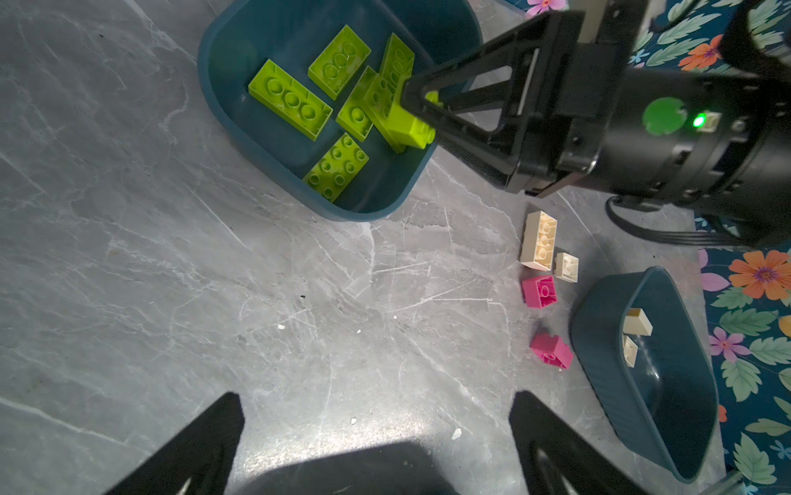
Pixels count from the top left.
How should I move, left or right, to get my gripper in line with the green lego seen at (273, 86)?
left
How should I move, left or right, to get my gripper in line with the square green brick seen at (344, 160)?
left
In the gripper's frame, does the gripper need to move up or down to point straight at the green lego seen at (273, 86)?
up
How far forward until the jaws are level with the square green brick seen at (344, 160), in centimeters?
roughly 20.1 cm
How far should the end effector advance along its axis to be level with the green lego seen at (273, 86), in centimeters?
roughly 21.1 cm
